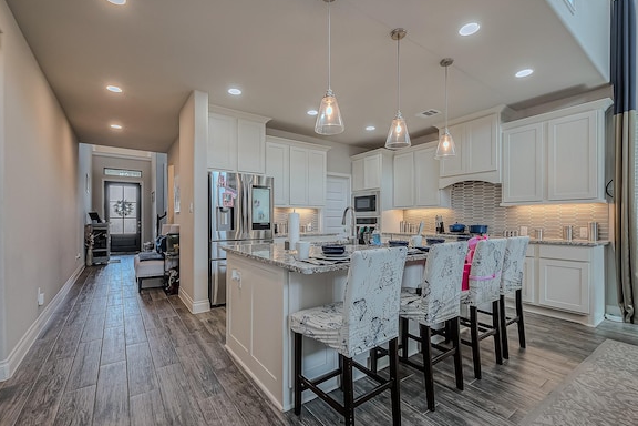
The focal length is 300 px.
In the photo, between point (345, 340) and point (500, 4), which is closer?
point (345, 340)

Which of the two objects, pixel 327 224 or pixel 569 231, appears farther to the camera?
pixel 327 224

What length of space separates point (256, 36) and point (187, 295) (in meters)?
3.21

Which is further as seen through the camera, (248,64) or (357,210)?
(357,210)

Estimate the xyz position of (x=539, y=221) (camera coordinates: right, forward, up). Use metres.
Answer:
(3.06, 4.25, -0.12)

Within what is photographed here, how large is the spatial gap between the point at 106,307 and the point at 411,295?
3.85 metres

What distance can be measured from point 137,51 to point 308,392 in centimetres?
324

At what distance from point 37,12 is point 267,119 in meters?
2.75

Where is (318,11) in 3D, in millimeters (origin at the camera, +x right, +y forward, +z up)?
(-7, 2312, 1511)

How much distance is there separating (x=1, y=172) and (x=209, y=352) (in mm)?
2068

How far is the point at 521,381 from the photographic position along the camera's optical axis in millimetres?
2220

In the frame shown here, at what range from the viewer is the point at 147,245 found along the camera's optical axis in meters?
7.14

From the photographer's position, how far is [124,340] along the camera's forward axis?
9.39 ft

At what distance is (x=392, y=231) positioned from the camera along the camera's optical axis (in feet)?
20.0

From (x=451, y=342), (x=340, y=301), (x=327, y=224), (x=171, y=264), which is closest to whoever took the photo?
(x=340, y=301)

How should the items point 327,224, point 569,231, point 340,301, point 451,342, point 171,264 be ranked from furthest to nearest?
point 327,224, point 171,264, point 569,231, point 451,342, point 340,301

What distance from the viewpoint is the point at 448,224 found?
529 centimetres

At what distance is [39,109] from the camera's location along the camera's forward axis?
10.3 ft

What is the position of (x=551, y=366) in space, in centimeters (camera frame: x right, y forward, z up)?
(186, 244, -124)

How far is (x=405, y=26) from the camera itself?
2493mm

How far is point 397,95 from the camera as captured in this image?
12.9ft

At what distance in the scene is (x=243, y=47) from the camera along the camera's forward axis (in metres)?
2.77

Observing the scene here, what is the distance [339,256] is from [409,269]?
779 millimetres
